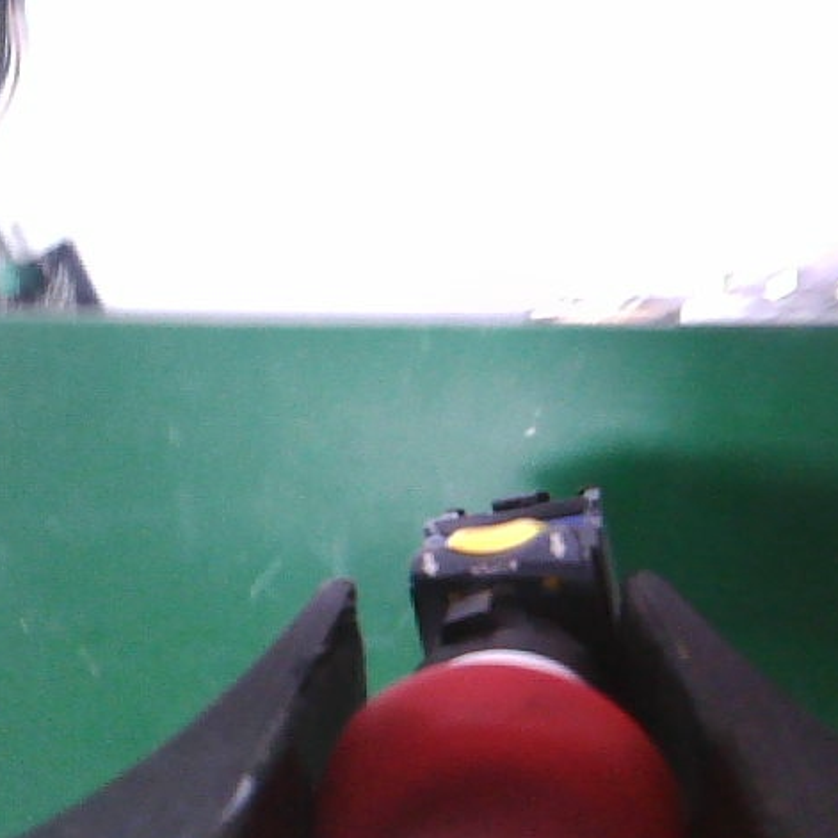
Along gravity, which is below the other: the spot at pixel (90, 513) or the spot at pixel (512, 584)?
The spot at pixel (90, 513)
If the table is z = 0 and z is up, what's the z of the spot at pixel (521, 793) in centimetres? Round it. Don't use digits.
Eleven centimetres
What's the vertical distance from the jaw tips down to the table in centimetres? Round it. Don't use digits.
Eight centimetres
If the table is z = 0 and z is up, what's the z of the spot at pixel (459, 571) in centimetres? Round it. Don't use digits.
Eight centimetres
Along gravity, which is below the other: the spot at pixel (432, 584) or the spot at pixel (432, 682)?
The spot at pixel (432, 584)
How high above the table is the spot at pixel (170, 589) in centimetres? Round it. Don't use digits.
Zero centimetres
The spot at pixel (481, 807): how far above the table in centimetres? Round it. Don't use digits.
Twelve centimetres
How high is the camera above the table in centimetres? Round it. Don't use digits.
Nineteen centimetres
